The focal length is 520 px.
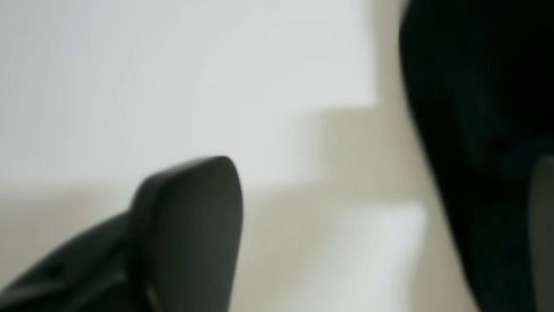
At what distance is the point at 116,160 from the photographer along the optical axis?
24.6 cm

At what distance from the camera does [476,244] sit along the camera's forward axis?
0.160m

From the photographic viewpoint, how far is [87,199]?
10.19 inches

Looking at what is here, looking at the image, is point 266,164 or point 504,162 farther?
point 266,164

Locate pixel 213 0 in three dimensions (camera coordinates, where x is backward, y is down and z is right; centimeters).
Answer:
(-21.0, -5.6, -2.1)

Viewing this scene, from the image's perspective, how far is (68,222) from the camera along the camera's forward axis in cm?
26.7

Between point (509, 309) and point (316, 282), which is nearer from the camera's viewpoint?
point (509, 309)

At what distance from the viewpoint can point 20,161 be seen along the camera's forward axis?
0.908ft

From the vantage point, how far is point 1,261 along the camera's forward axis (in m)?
0.296

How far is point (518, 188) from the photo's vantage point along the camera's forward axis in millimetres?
154

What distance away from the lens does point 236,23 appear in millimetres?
206

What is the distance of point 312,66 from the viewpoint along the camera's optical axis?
191 mm

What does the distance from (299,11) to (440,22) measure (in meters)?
0.052

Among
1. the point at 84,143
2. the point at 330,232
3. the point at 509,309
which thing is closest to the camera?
the point at 509,309

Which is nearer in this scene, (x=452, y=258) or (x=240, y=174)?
(x=452, y=258)

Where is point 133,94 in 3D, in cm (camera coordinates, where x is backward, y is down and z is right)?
(-23.6, -2.4, -5.6)

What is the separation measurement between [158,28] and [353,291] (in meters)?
0.127

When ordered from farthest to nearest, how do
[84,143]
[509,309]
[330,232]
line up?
[84,143]
[330,232]
[509,309]

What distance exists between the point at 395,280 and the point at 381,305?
12 mm

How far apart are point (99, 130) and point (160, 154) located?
0.033 metres

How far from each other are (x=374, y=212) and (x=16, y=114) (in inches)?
6.99

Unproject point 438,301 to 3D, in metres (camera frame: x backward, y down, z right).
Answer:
(-0.175, 0.052, 0.057)

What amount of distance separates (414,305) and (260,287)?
0.066 meters
